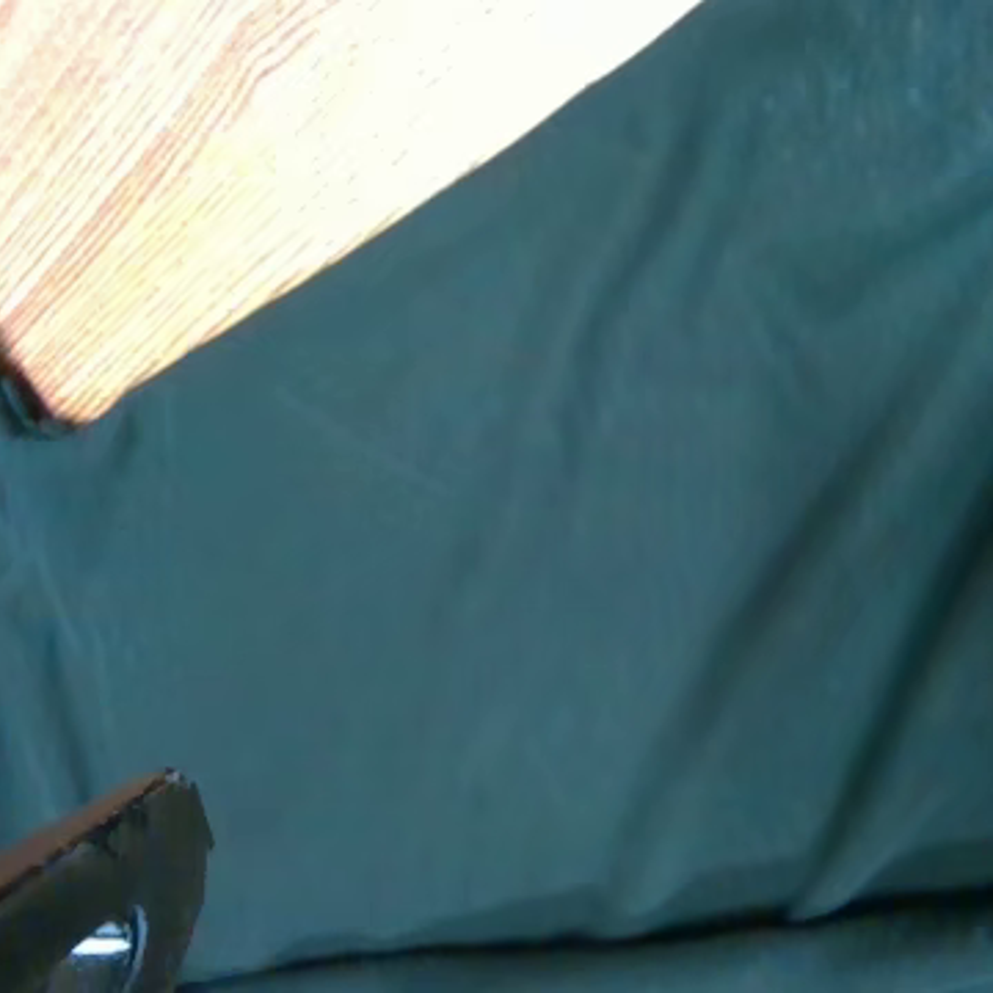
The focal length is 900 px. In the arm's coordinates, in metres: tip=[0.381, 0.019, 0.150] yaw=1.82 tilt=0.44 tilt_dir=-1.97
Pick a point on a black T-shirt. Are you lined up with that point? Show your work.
Black T-shirt: at (735, 514)
Spot straight below the gripper: (829, 529)
Offset right in the picture ~ -0.026 m
Offset up in the picture ~ 0.003 m
Picture right, in the arm's axes = (cos(yaw), sin(yaw)) = (cos(1.82), sin(1.82)) = (-0.247, 0.969)
Picture up, in the arm's axes = (-sin(yaw), cos(yaw)) = (-0.969, -0.247)
Move = offset right * picture right + offset up * picture up = -0.026 * (-0.247, 0.969) + 0.003 * (-0.969, -0.247) = (0.004, -0.026) m
New position = tip + move = (0.381, 0.019) + (0.004, -0.026) = (0.385, -0.007) m
Length of the move = sqrt(0.004**2 + (-0.026)**2) = 0.026 m
Lined up (within 0.02 m)? 0.026 >= 0.02, so no
